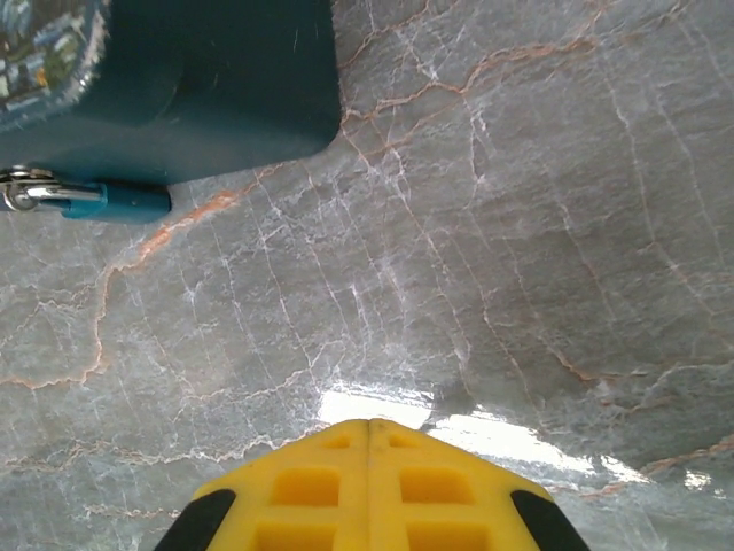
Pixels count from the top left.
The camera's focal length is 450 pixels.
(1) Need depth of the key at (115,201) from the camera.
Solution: 14.4 cm.
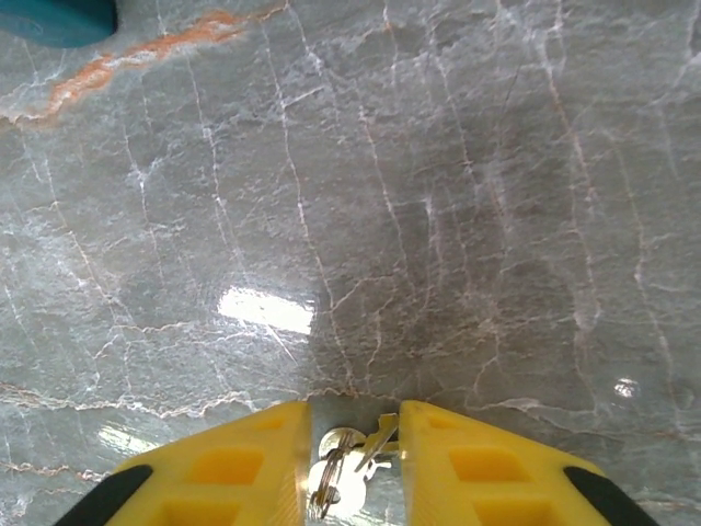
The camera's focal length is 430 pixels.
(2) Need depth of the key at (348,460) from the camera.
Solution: 9.8 cm.
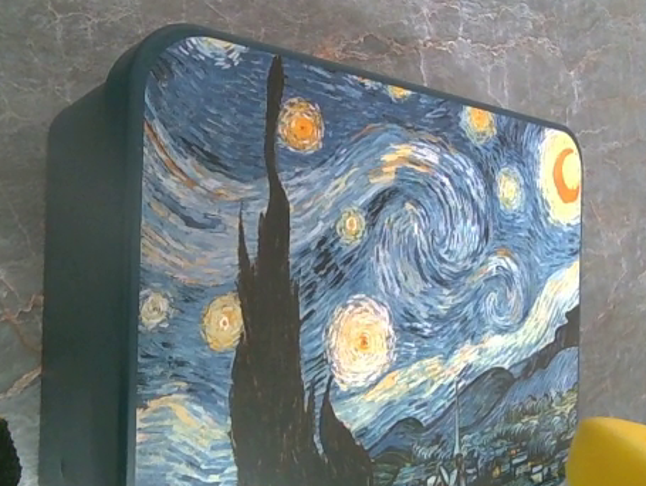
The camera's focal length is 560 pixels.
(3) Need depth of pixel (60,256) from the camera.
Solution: 14.3 cm.
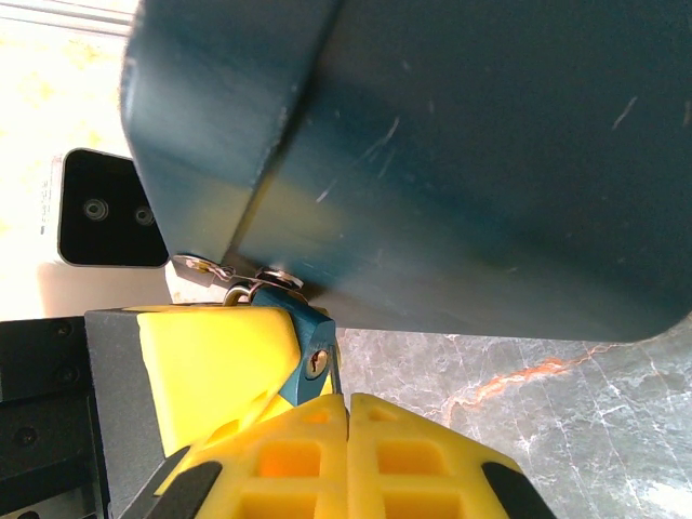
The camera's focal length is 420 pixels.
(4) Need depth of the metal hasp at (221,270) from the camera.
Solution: 11.0 cm.
